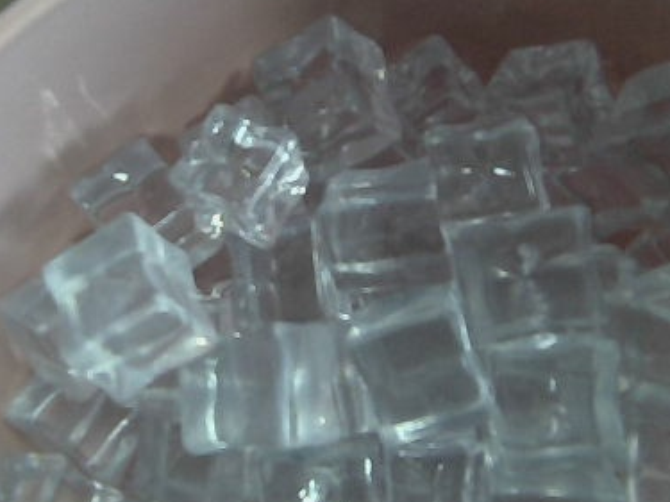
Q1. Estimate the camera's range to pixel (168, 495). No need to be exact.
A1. Roughly 17 centimeters from the viewpoint.

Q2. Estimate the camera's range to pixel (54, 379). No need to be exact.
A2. Roughly 17 centimeters from the viewpoint.

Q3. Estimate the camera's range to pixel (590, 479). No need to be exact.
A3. Roughly 16 centimeters from the viewpoint.

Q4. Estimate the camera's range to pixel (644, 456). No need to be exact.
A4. Roughly 16 centimeters from the viewpoint.

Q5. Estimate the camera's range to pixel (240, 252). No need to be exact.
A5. Roughly 16 centimeters from the viewpoint.

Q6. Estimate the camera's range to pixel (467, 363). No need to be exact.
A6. Roughly 16 centimeters from the viewpoint.

